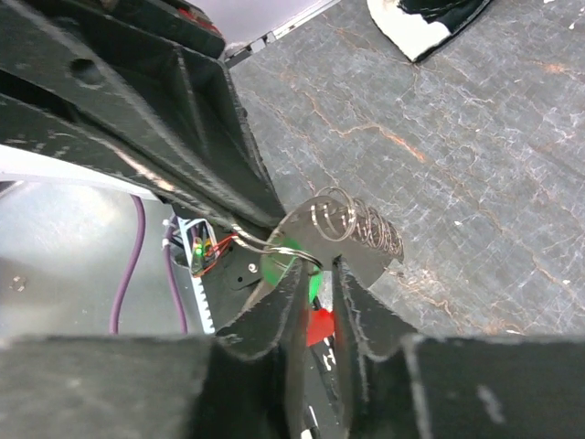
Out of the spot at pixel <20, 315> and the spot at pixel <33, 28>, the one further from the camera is the spot at pixel <20, 315>.
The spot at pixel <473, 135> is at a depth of 403 millimetres.
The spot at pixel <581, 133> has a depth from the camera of 360 millimetres.
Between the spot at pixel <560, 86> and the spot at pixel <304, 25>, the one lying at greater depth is the spot at pixel <304, 25>.
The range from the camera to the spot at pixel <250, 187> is 152 millimetres.
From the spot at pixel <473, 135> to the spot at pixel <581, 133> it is 100 millimetres.
